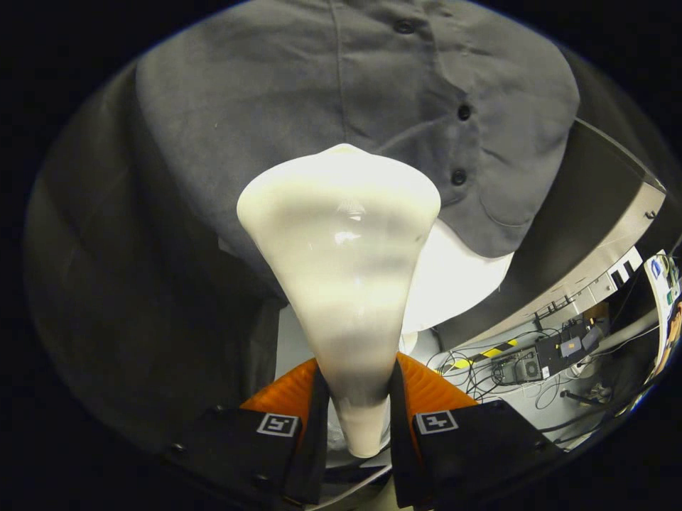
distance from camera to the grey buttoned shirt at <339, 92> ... 12.8 cm.
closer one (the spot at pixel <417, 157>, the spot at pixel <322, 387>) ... The spot at pixel <322, 387>.
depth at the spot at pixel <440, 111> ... 13.7 cm.
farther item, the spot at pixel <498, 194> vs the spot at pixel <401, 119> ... The spot at pixel <498, 194>.
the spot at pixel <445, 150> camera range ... 16.9 cm.
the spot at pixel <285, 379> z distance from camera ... 10.9 cm.
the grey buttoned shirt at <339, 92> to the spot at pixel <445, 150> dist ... 10.6 cm.
